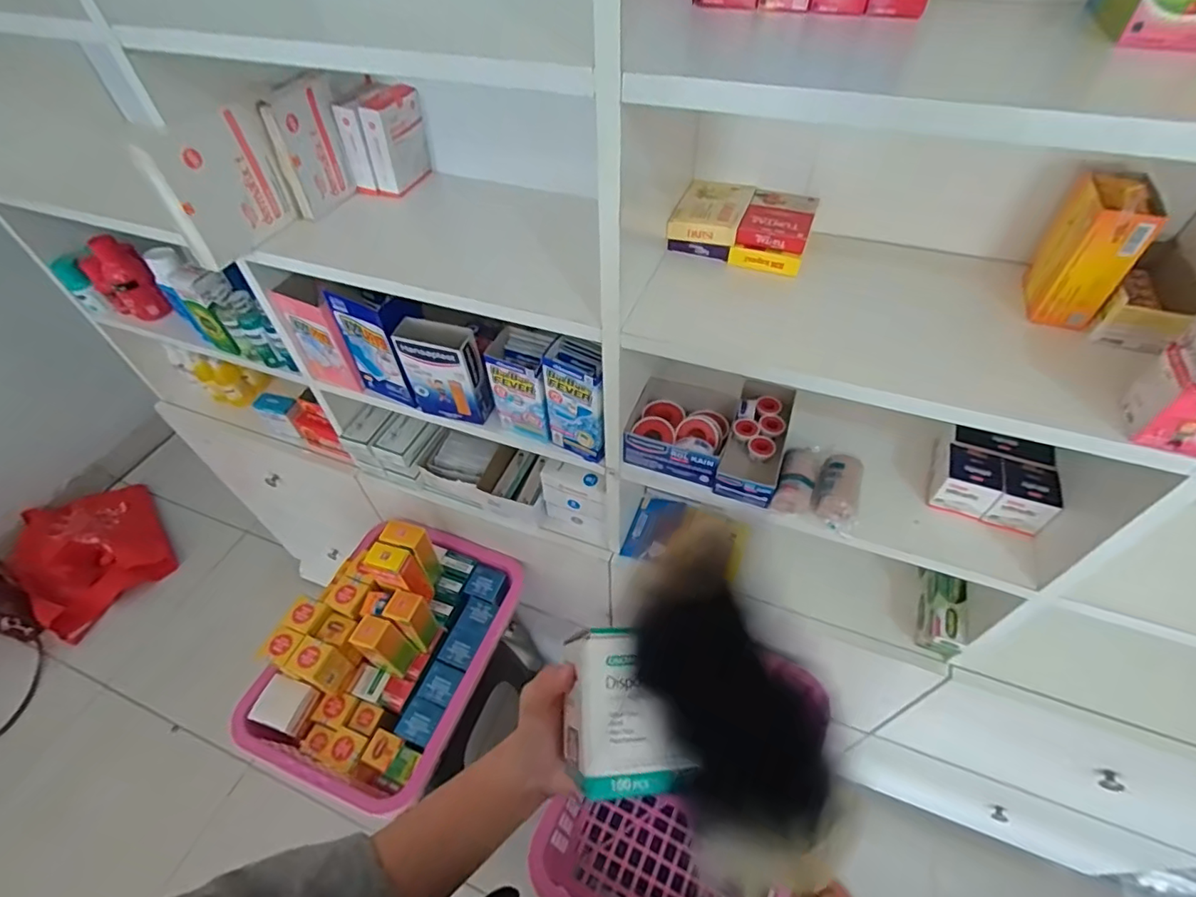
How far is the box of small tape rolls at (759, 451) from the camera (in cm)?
69.8
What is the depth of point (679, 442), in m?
0.679
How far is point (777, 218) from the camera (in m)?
0.587
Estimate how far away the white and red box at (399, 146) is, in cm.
71.0
